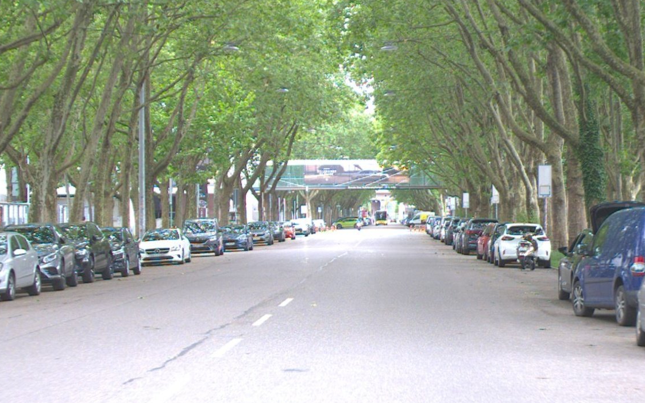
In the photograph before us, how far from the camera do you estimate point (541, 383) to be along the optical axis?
19057 millimetres

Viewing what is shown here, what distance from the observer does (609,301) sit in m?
31.5

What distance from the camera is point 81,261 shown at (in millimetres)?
46405

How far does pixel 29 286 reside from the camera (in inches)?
1616

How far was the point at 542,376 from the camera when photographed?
19964 mm

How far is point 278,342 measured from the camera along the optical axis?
81.6 ft

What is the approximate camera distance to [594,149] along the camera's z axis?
6378cm

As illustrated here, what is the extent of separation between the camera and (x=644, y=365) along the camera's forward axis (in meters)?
21.6
